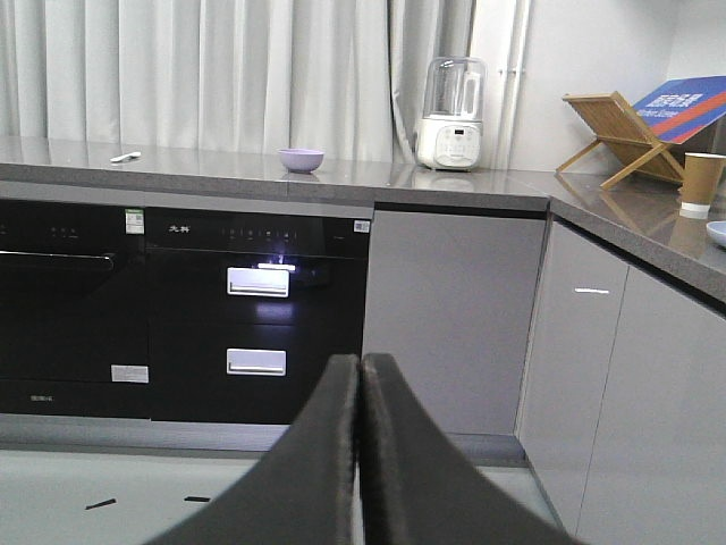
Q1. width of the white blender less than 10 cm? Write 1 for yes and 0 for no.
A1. 0

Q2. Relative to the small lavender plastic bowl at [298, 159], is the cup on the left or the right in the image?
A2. right

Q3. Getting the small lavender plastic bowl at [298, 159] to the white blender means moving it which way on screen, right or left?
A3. right

